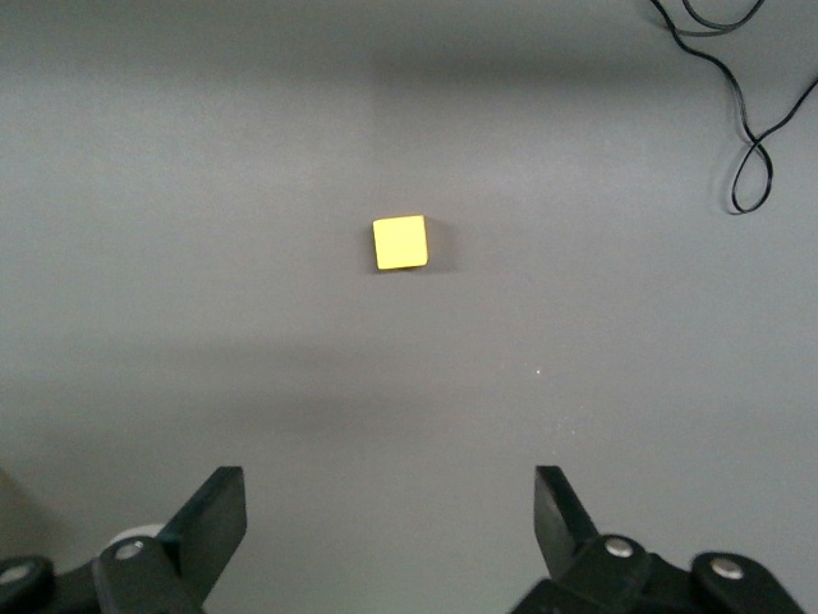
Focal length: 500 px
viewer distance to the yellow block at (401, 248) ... 50.3 cm
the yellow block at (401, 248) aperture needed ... 5.0 cm
